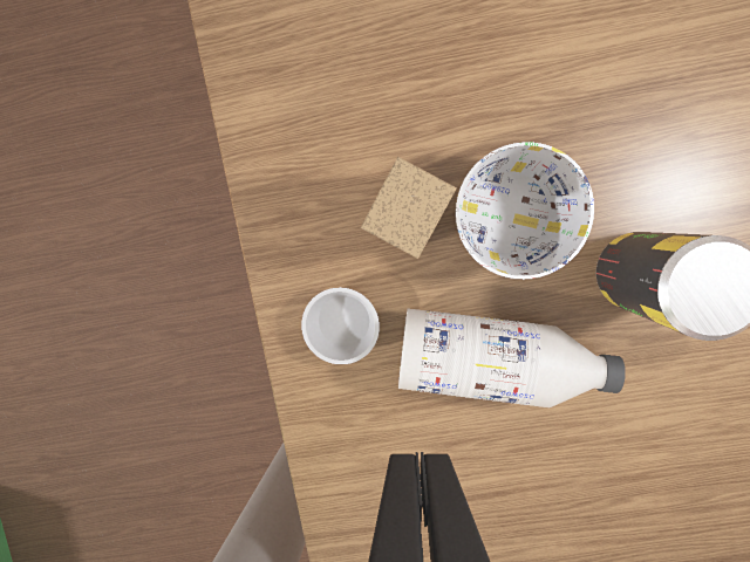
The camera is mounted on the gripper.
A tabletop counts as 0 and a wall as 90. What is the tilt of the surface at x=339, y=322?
0 degrees
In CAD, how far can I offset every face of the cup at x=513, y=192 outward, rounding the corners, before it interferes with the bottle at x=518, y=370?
42 mm
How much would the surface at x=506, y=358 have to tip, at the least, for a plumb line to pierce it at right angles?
16 degrees
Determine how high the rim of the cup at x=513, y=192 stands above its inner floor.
69 mm
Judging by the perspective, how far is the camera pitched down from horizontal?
82 degrees
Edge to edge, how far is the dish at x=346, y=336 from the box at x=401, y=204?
55 mm
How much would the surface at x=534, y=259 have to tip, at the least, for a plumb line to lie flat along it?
12 degrees
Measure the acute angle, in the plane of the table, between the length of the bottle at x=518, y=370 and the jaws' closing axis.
7 degrees
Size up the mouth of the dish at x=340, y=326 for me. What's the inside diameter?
59 mm
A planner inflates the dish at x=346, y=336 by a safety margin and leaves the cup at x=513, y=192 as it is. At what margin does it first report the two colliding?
92 mm
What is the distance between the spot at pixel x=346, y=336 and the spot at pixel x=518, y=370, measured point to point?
152 mm
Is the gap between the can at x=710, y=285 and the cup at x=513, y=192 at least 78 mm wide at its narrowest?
No
